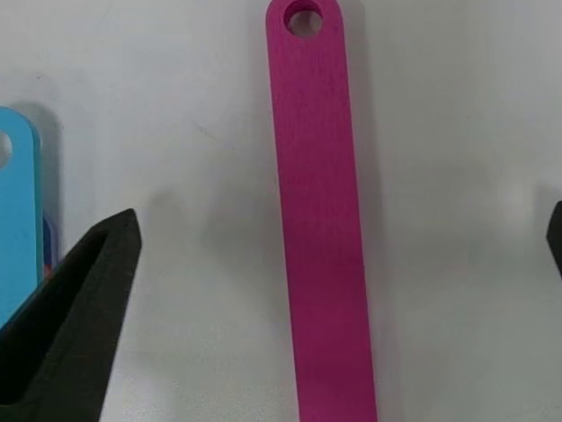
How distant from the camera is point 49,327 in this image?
0.323 ft

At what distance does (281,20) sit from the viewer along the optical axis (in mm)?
139

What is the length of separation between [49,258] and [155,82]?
0.050 m

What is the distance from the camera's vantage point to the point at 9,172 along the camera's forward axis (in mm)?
137

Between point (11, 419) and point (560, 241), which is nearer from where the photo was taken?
point (11, 419)

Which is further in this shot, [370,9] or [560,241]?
[370,9]

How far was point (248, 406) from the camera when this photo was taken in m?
0.139

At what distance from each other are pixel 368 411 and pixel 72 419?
0.067 metres

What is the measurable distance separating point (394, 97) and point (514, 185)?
3.5cm

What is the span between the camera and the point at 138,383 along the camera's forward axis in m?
0.142

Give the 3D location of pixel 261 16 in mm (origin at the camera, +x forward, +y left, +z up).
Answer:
(146, 5, 47)

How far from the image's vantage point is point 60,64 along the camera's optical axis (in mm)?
150

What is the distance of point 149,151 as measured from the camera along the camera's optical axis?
14.6 cm

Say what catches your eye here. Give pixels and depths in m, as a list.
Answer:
- pink strip [324, 261]: 0.135 m

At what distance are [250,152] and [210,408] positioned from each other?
63mm

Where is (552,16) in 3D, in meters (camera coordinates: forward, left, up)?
(0.140, -0.065, 0.046)

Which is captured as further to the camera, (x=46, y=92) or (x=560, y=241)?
(x=46, y=92)

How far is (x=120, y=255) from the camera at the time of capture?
118 millimetres
